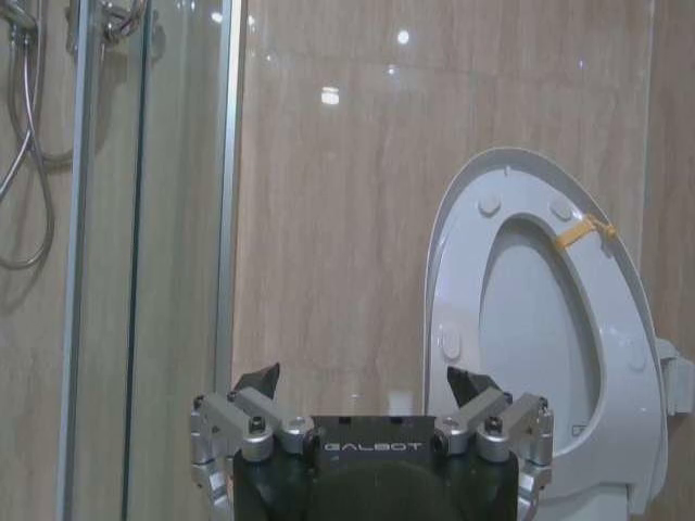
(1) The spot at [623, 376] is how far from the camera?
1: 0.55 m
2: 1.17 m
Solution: 1
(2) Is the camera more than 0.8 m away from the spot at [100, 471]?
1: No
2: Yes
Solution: 1
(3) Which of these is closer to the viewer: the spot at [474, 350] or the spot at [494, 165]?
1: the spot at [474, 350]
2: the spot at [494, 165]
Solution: 1
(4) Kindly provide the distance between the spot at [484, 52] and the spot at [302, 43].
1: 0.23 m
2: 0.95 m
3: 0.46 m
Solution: 3
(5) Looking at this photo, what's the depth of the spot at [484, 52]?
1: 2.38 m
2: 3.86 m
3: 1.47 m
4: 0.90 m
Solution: 4
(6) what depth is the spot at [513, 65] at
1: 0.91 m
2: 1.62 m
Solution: 1
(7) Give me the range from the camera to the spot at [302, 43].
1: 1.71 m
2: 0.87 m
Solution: 2
